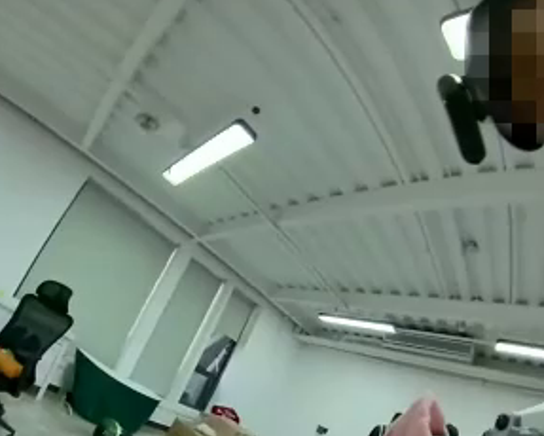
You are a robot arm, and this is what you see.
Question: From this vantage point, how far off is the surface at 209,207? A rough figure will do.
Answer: 12 ft

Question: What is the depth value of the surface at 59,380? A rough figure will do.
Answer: 7 ft

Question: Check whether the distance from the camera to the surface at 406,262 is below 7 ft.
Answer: No

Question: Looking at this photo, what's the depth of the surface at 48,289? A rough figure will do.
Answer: 6 ft

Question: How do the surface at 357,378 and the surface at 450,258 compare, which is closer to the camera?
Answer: The surface at 450,258

